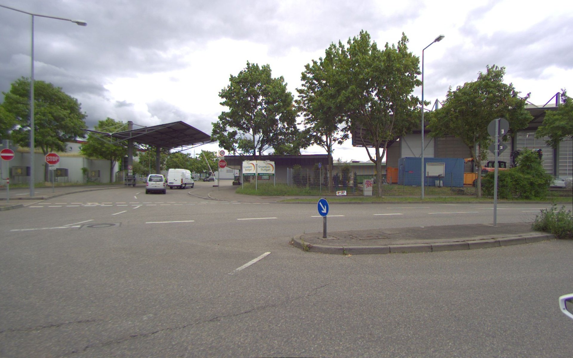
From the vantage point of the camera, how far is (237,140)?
29.6 meters

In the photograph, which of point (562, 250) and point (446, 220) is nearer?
point (562, 250)

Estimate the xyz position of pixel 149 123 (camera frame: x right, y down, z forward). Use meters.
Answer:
(-17.69, -7.03, 37.37)

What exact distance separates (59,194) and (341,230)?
21.0m

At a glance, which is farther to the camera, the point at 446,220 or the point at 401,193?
the point at 401,193

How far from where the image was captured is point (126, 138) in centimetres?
4147

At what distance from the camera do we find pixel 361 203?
17635mm

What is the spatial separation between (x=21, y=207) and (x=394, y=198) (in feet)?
68.9

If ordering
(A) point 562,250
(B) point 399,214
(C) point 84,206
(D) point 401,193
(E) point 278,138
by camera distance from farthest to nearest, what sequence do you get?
(E) point 278,138 → (D) point 401,193 → (C) point 84,206 → (B) point 399,214 → (A) point 562,250

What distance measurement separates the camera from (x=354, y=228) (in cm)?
790

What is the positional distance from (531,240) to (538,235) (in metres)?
0.66

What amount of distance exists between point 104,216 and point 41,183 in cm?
3418

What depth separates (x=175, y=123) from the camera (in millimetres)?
39694

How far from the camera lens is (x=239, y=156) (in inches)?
1277

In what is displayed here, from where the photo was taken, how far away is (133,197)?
19701mm

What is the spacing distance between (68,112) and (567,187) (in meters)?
60.4

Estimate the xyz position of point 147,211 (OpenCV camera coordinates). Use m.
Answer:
(-5.67, 1.16, 11.80)

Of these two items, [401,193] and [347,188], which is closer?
[401,193]

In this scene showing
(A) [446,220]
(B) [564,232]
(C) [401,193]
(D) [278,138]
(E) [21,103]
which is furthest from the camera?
(E) [21,103]

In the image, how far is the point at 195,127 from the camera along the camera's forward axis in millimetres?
44099

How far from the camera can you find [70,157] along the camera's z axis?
4646 cm

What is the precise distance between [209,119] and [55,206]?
2014 cm

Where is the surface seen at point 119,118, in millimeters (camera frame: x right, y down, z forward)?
(-30433, -10753, 52745)
